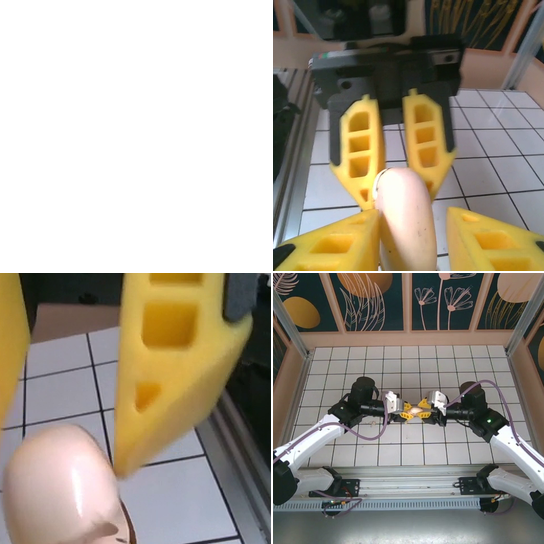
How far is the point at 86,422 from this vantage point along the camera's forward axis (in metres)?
0.508

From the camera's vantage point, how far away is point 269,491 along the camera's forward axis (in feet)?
1.370

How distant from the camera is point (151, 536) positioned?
0.386 m

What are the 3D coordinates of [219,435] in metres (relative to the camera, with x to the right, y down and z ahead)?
(0.090, 0.031, 0.477)

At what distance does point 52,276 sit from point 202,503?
314mm

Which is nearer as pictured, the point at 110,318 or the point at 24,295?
the point at 24,295

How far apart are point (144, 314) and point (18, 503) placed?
47 mm

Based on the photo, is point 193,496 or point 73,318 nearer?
point 193,496

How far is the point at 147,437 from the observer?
0.284 feet

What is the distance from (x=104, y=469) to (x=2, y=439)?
452mm

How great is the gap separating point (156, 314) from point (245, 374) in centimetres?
44.3

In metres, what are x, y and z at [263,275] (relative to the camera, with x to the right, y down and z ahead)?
(0.109, -0.115, 0.390)

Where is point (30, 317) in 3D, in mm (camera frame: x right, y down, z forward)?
(-35, -31, 138)

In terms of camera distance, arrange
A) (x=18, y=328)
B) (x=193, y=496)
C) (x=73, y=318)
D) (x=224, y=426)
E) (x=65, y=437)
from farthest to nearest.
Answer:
(x=73, y=318)
(x=224, y=426)
(x=193, y=496)
(x=18, y=328)
(x=65, y=437)

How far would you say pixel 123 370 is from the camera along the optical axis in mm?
84

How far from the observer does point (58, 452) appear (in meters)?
0.071

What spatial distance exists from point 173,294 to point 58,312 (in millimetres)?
639

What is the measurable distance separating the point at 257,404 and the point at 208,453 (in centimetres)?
7.2

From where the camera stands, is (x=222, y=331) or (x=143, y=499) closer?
(x=222, y=331)

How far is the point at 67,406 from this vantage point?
0.534 metres

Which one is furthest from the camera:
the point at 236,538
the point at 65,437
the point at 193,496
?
the point at 193,496

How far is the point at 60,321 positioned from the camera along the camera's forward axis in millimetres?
706

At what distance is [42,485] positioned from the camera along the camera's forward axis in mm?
67
